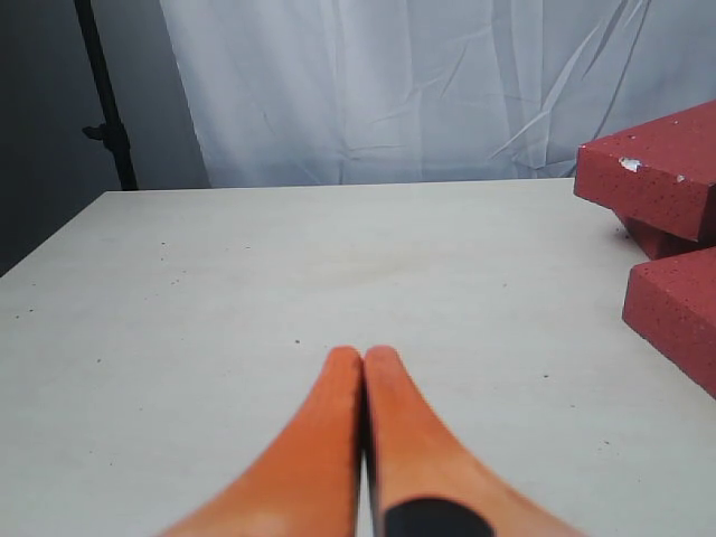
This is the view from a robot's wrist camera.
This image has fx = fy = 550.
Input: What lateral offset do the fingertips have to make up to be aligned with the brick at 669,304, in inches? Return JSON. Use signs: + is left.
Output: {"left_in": -8}
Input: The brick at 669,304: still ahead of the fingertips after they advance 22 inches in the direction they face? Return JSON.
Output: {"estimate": false}
